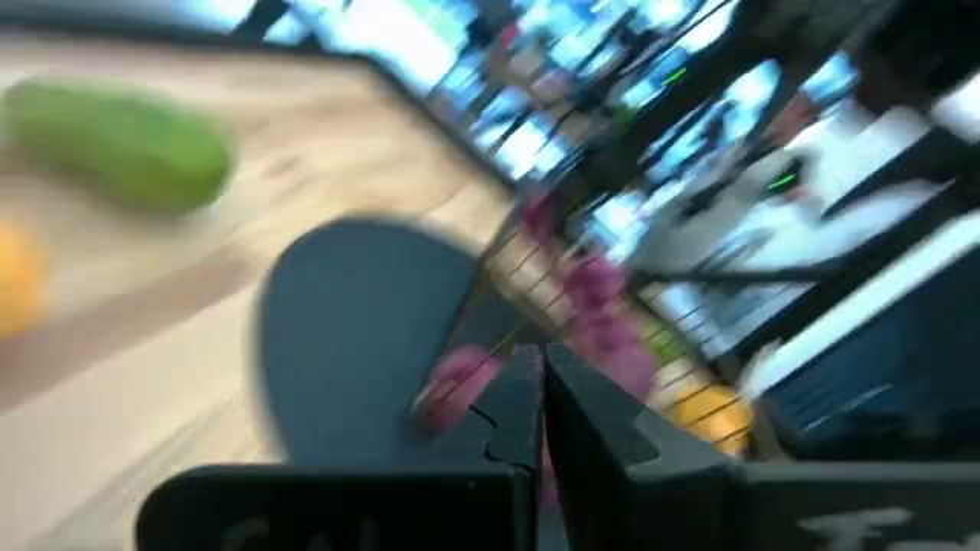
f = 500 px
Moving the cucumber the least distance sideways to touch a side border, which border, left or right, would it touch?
left

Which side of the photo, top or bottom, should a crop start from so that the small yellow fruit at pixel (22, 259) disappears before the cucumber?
bottom

